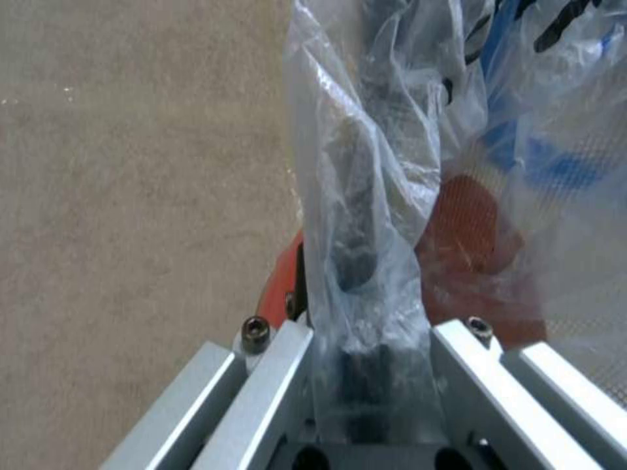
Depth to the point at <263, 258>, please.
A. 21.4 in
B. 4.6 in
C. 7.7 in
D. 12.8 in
A
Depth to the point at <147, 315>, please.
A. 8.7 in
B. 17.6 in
B
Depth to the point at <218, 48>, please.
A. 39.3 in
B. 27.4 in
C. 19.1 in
B
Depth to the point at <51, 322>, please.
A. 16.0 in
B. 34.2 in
A
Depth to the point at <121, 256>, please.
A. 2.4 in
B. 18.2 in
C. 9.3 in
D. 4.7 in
B
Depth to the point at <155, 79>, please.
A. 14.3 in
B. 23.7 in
B
